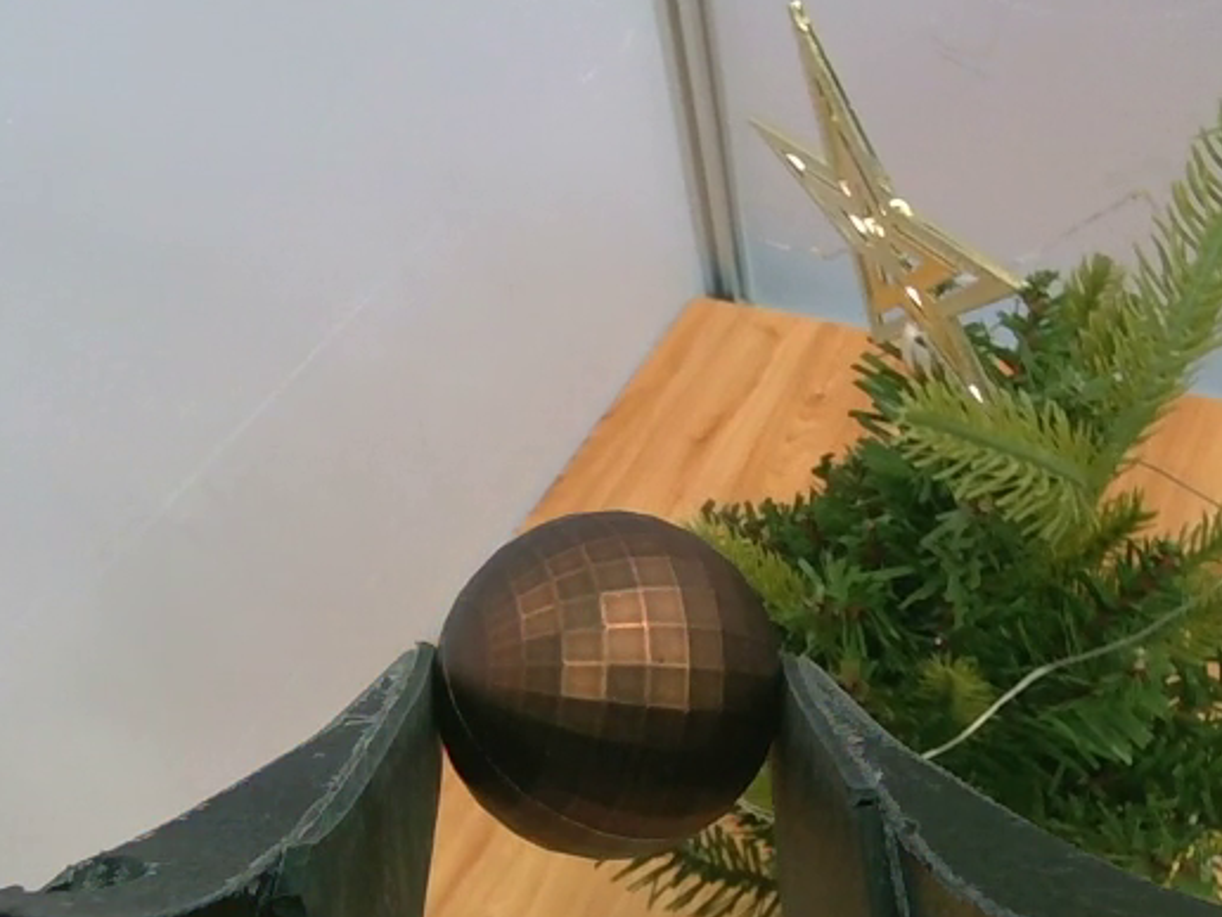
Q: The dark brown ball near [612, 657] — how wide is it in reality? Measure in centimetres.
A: 4.3 centimetres
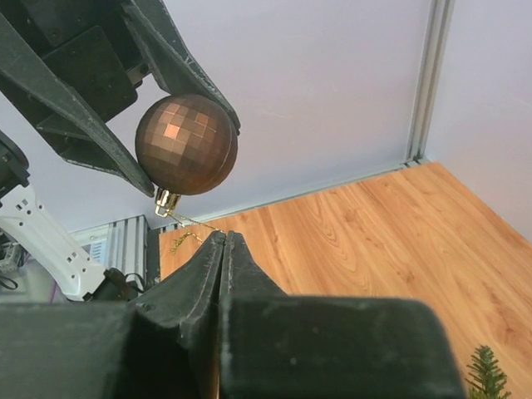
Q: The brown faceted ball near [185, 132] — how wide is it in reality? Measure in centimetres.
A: 4.6 centimetres
